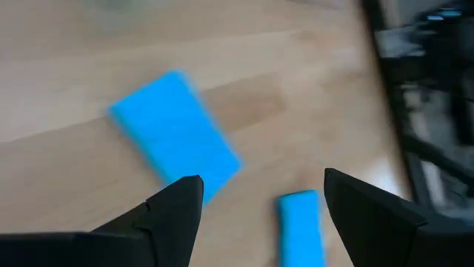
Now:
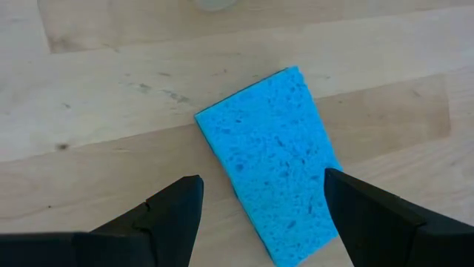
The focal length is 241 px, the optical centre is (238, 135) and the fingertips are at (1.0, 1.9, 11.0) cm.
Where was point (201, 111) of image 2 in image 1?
[113, 104]
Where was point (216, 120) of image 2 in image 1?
[129, 109]
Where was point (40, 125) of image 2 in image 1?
out of view
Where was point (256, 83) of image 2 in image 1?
[151, 82]
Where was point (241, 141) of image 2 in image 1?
[152, 123]
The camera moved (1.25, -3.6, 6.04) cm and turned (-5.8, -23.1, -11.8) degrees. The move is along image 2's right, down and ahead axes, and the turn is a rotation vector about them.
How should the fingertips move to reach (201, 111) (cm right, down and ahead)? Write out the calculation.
Same point in image 1: (113, 104)
Lens distortion: small
Without the rotation = (113, 104) rotated by (5.8, 23.1, 11.8) degrees = (228, 70)
Parallax in y = 70 - 111 = -41 px
Pixels from centre = 70 - 135 = -65 px
Depth = (focal length × move down - pixels from centre × move ahead) / parallax = (241 × (-3.6) - (-65) × 6.04) / (-41) = (-867.6 - (-392.6)) / (-41) = -475 / (-41) = 11.6 cm
Right of the camera = (x - centre x) × depth / focal length = (201 - 238) × 11.6 / 241 = -1.8 cm
Down from the camera = (y - centre y) × depth / focal length = (111 - 135) × 11.6 / 241 = -1.2 cm
Offset = (right, down, depth) - fingertips = (-1.8, -1.2, 11.6) - (1.0, 1.9, 11.0) = (-2.8, -3.1, 0.6) cm
Would closing now pinch that exact spot? no
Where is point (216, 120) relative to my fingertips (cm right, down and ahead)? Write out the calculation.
Same point in image 1: (129, 109)
Lens distortion: small
Without the rotation = (129, 109) rotated by (5.8, 23.1, 11.8) degrees = (241, 76)
Parallax in y = 76 - 120 = -44 px
Pixels from centre = 76 - 135 = -59 px
Depth = (focal length × move down - pixels from centre × move ahead) / parallax = (241 × (-3.6) - (-59) × 6.04) / (-44) = (-867.6 - (-356.36)) / (-44) = -511.24 / (-44) = 11.6 cm
Right of the camera = (x - centre x) × depth / focal length = (216 - 238) × 11.6 / 241 = -1.1 cm
Down from the camera = (y - centre y) × depth / focal length = (120 - 135) × 11.6 / 241 = -0.7 cm
Offset = (right, down, depth) - fingertips = (-1.1, -0.7, 11.6) - (1.0, 1.9, 11.0) = (-2.1, -2.6, 0.6) cm
Would closing now pinch that exact spot? no
